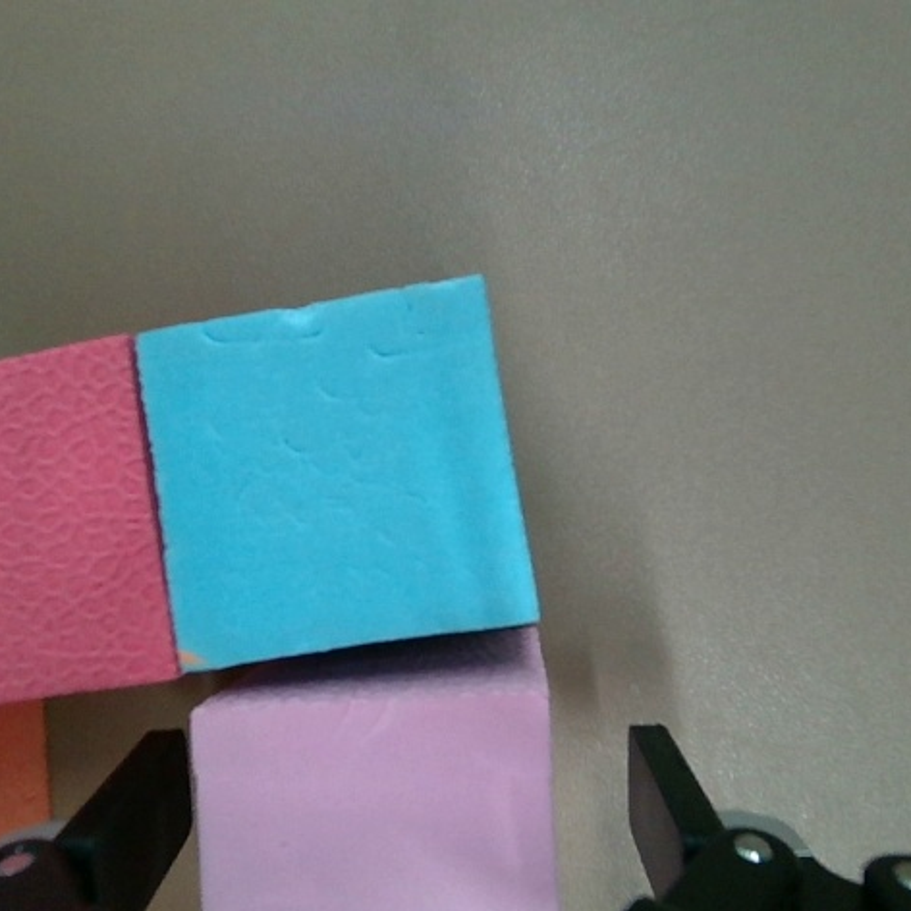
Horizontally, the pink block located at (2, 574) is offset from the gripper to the left.
